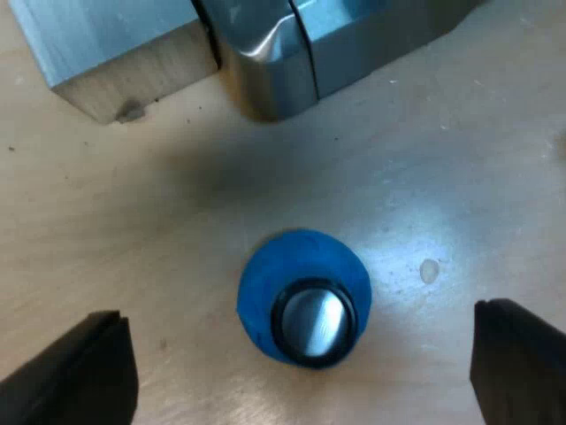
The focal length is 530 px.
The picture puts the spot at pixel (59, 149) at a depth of 21.4 cm.
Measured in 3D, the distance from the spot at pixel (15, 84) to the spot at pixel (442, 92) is 17.1 cm.
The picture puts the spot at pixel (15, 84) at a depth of 21.5 cm.
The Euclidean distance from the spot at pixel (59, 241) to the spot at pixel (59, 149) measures 3.6 cm.
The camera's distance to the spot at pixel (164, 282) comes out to 21.3 cm.
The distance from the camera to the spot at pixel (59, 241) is 21.3 cm.
